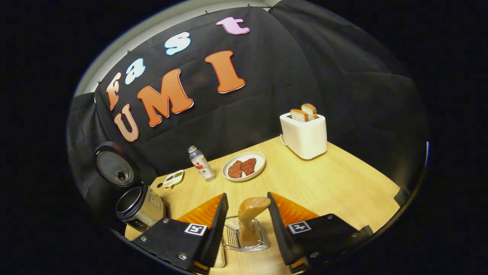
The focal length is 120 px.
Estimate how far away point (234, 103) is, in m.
0.635
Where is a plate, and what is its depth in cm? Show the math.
Location: (248, 155)
Opposite edges: (223, 176), (264, 157)
Span in pixels = √((264 - 223)² + (176 - 157)²) = 45 px
True span ≈ 20.0 cm
Depth = focal length × true span / span in pixels = 120 × 20.0 / 45 = 53.3 cm
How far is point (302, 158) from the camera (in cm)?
43.4
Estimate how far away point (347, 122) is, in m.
0.534
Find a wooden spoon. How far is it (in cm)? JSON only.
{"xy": [253, 205], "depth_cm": 11.1}
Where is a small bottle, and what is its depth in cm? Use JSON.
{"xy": [197, 157], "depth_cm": 47.8}
